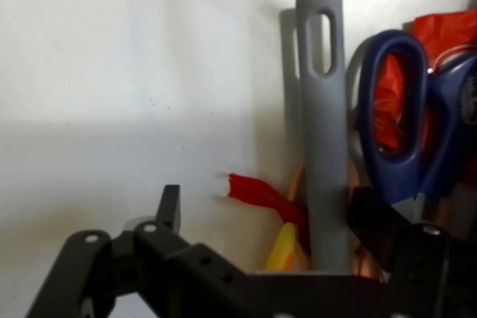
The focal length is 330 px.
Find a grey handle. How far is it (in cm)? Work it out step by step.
Location: (323, 106)
Opposite edges: (303, 137), (347, 135)
Span in the image = √((347 - 303)² + (137 - 135)²) = 44 px
Actual span ≈ 2.0 cm
Distance = focal length × actual span / span in the image = 330 × 2.0 / 44 = 15.0 cm
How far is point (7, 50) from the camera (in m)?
0.17
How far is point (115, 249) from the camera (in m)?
0.11
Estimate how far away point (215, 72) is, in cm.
16.3
